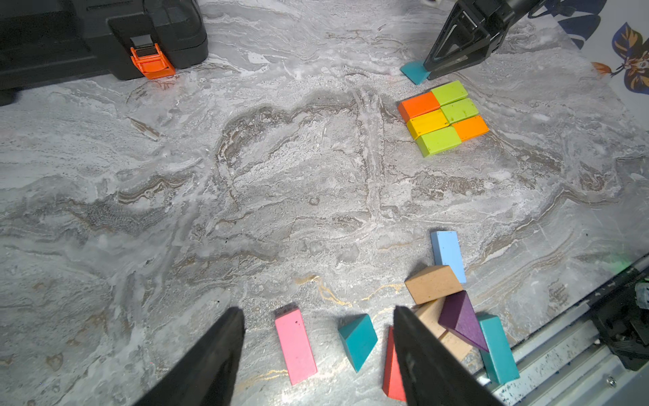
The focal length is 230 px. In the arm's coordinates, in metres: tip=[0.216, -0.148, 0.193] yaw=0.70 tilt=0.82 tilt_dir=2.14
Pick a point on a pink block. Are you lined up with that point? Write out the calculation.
Pink block: pixel (289, 323)
Going straight down, the gripper lands at: (298, 293)
Error right in the image ≈ -0.009 m
Error up in the image ≈ -0.028 m
Image right, in the arm's axes = (cos(yaw), sin(yaw)) = (cos(0.70), sin(0.70)) = (0.765, 0.644)
Image up, in the arm's axes = (-sin(yaw), cos(yaw)) = (-0.644, 0.765)
Move = error right * image right + error up * image up = -0.009 * (0.765, 0.644) + (-0.028) * (-0.644, 0.765) = (0.011, -0.027) m
New position = tip + move = (0.216, -0.148) + (0.011, -0.027) = (0.227, -0.175) m
Length of the move = sqrt(0.011^2 + (-0.027)^2) = 0.029 m
Lined up (within 0.02 m)? 0.029 >= 0.02, so no
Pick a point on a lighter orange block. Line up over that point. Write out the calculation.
Lighter orange block: pixel (472, 127)
Going straight down, the gripper lands at: (298, 293)
Error right in the image ≈ 0.262 m
Error up in the image ≈ 0.219 m
Image right, in the arm's axes = (cos(yaw), sin(yaw)) = (cos(0.70), sin(0.70)) = (0.765, 0.644)
Image up, in the arm's axes = (-sin(yaw), cos(yaw)) = (-0.644, 0.765)
Move = error right * image right + error up * image up = 0.262 * (0.765, 0.644) + 0.219 * (-0.644, 0.765) = (0.059, 0.336) m
New position = tip + move = (0.216, -0.148) + (0.059, 0.336) = (0.275, 0.188) m
Length of the move = sqrt(0.059^2 + 0.336^2) = 0.341 m
Lined up before the move (within 0.02 m)? 0.341 >= 0.02, so no
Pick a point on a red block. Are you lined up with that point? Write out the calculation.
Red block: pixel (393, 384)
Going straight down, the gripper lands at: (298, 293)
Error right in the image ≈ 0.104 m
Error up in the image ≈ -0.085 m
Image right, in the arm's axes = (cos(yaw), sin(yaw)) = (cos(0.70), sin(0.70)) = (0.765, 0.644)
Image up, in the arm's axes = (-sin(yaw), cos(yaw)) = (-0.644, 0.765)
Move = error right * image right + error up * image up = 0.104 * (0.765, 0.644) + (-0.085) * (-0.644, 0.765) = (0.134, 0.002) m
New position = tip + move = (0.216, -0.148) + (0.134, 0.002) = (0.350, -0.146) m
Length of the move = sqrt(0.134^2 + 0.002^2) = 0.134 m
Lined up (within 0.02 m)? 0.134 >= 0.02, so no
